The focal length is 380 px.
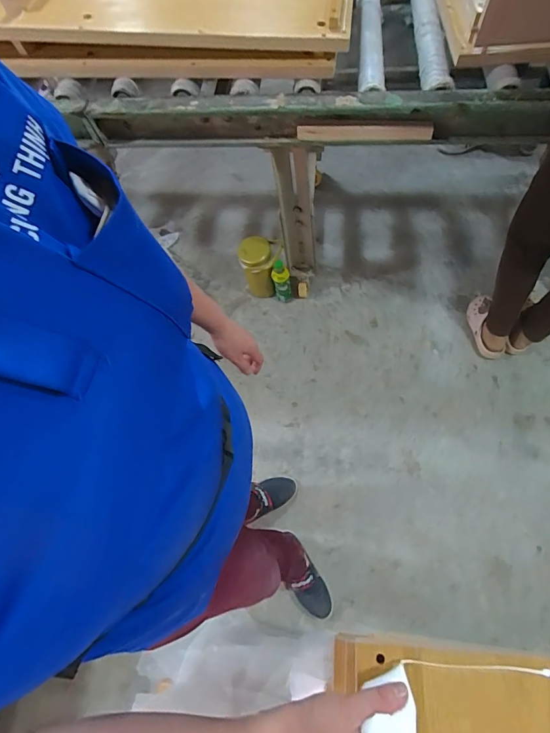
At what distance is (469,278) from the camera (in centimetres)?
142.6

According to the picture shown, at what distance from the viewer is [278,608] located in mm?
1115

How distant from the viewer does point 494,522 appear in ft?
3.665

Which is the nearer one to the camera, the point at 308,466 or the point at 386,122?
the point at 386,122

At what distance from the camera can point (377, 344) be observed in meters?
1.383

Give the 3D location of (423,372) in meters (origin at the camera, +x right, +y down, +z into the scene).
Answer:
(0.536, 0.018, 1.319)

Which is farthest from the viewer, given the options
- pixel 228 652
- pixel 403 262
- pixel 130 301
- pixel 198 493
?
pixel 403 262

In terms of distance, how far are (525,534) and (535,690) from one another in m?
0.877

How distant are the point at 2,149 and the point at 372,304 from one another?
135.2 centimetres

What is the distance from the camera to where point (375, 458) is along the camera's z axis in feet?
4.042

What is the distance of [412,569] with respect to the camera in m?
1.098

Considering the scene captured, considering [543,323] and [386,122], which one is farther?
[543,323]

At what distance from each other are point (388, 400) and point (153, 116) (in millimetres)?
1059

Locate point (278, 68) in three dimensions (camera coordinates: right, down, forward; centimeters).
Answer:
(1.1, -66.9, 82.5)

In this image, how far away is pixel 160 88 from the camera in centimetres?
85.7

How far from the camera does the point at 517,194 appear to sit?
153.5 cm

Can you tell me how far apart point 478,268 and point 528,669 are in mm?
1378

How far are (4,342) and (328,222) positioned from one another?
154.9 cm

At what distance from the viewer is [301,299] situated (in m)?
1.477

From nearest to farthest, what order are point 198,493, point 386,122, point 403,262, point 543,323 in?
point 198,493 → point 386,122 → point 543,323 → point 403,262

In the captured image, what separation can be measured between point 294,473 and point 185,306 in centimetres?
106.5

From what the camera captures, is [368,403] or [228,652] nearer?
[228,652]

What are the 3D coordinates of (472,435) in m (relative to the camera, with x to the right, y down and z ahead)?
(0.650, 0.224, 1.205)
